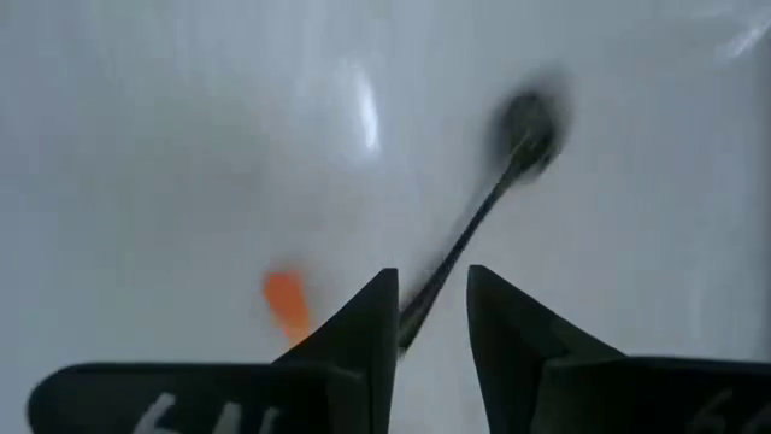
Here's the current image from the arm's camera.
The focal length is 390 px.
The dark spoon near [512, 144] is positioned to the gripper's right.
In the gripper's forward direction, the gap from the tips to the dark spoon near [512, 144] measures 12.8 centimeters.
